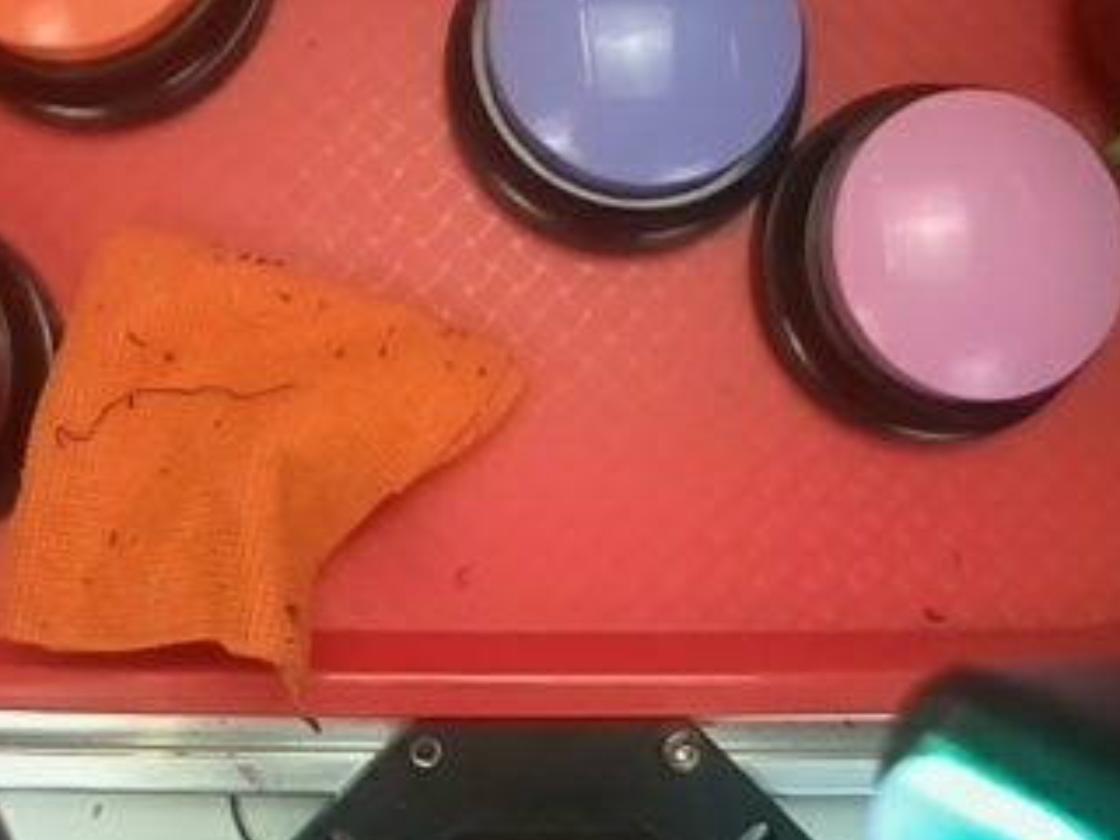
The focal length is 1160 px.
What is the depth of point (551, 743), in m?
0.274
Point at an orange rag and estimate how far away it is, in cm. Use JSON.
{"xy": [229, 442], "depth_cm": 26.1}
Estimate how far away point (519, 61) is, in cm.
26.2
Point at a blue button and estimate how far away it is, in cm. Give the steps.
Location: (635, 47)
Edges: (470, 56), (803, 56)
Size in the image = 803 - 470 = 333 px
Physical size ≈ 7.7 cm
Distance from the camera = focal length × physical size / size in the image = 1160 × 7.7 / 333 = 26.8 cm
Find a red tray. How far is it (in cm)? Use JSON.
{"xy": [869, 540], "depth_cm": 29.0}
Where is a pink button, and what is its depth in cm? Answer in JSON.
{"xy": [964, 250], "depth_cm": 26.0}
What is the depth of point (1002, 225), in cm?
26.0
